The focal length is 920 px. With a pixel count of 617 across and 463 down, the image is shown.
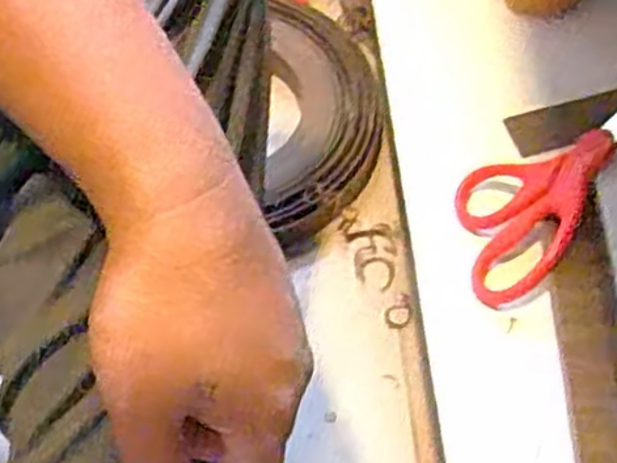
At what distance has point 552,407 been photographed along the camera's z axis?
1.428 feet

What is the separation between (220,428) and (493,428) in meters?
0.172

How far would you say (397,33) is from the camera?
0.592 metres

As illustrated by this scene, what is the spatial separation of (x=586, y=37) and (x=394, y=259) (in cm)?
19.6

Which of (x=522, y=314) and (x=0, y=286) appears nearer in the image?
(x=0, y=286)

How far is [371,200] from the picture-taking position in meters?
0.657

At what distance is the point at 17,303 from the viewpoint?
389mm

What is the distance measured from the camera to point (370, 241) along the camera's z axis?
2.120 ft

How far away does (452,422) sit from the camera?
45.4 centimetres

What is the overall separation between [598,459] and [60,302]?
247 mm

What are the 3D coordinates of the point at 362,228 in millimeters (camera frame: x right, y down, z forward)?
(38, -2, 651)

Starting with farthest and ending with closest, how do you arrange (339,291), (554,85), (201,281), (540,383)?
1. (339,291)
2. (554,85)
3. (540,383)
4. (201,281)

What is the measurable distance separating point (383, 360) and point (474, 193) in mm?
153

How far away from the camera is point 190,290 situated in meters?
0.299

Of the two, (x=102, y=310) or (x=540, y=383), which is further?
(x=540, y=383)

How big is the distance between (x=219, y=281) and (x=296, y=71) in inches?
16.09

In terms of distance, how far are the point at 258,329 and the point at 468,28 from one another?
0.335 meters

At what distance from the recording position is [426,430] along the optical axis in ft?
1.924

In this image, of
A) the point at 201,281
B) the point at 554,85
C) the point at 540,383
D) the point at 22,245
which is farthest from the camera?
the point at 554,85

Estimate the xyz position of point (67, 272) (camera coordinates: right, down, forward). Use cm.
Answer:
(-9.9, 1.7, 37.6)

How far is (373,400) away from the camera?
59.4 cm

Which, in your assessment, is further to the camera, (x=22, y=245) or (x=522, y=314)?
(x=522, y=314)

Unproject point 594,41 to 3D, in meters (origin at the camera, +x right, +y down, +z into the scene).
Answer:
(0.176, -0.117, 0.559)
